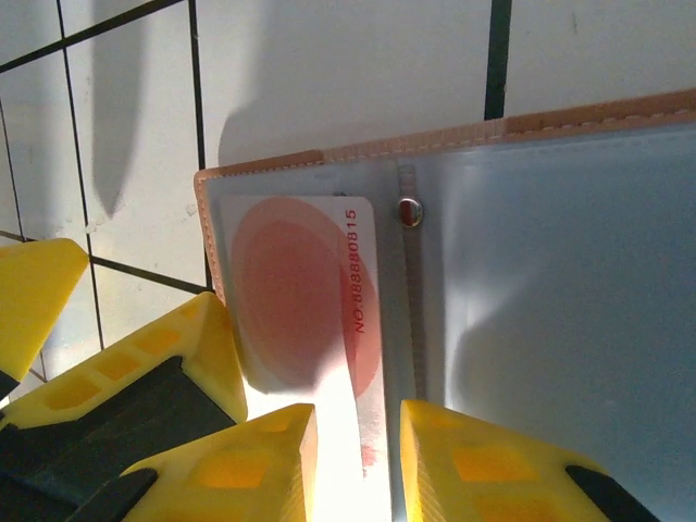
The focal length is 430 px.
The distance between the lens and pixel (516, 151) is 7.8 centimeters.
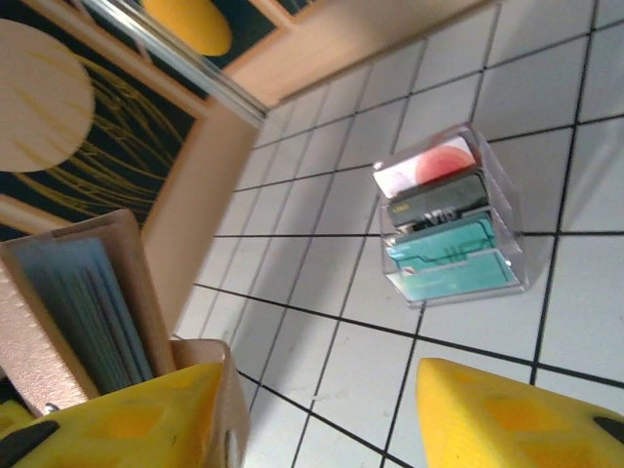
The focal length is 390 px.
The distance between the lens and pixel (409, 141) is 46.1 centimeters.
